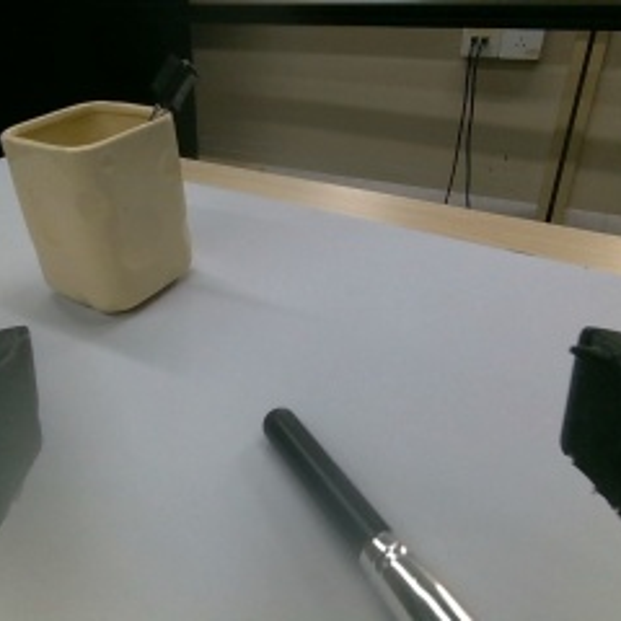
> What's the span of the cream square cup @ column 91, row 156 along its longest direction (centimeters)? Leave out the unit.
14
